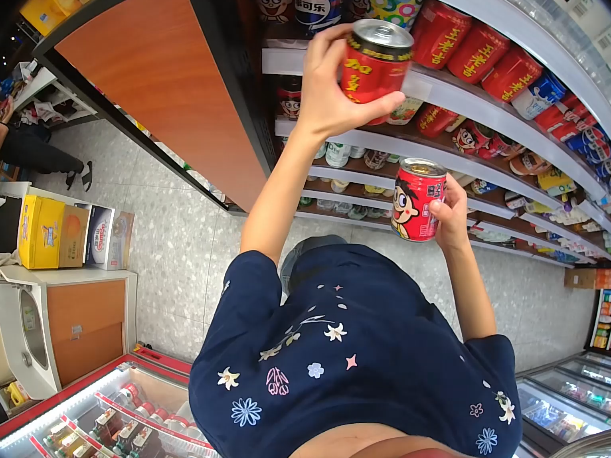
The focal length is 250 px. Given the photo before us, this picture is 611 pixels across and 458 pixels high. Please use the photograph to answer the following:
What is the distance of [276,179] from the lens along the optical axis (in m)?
0.30

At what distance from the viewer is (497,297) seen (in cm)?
148.1

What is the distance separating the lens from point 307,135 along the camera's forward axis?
0.847 ft

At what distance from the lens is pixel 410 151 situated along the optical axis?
0.54m

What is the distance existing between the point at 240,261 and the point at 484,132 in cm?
52.0

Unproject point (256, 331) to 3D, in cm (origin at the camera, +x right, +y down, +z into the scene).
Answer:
(-5.2, 10.6, 23.6)

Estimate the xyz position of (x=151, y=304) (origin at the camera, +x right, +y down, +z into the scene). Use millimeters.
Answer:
(-1122, 524, 1449)

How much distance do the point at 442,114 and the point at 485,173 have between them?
280 mm

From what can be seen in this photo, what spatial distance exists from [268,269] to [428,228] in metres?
0.22

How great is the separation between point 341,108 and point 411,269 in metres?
1.44

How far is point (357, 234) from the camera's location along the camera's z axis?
148.7 centimetres

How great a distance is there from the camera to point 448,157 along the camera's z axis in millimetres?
526

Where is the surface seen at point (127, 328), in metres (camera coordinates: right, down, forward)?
(-1.311, 0.692, 1.317)

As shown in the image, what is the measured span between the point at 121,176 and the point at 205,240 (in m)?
1.05

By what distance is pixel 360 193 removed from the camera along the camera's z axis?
96.6cm

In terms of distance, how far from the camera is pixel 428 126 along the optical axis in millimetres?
424

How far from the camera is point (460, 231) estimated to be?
0.27 meters

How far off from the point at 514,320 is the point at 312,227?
202.6cm
